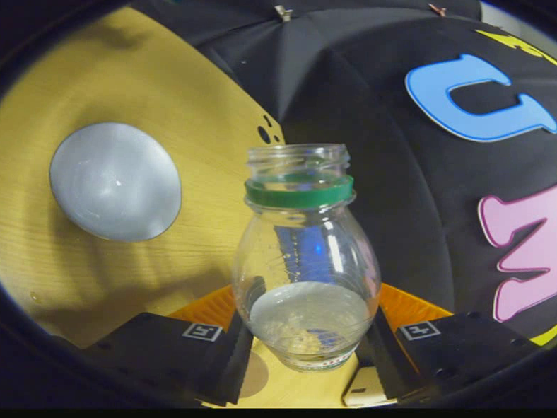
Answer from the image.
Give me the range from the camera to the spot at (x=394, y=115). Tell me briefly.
The camera is 48.5 centimetres from the spot at (x=394, y=115).
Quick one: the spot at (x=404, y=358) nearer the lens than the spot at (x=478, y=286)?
yes
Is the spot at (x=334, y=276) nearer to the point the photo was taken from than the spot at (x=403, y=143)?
yes
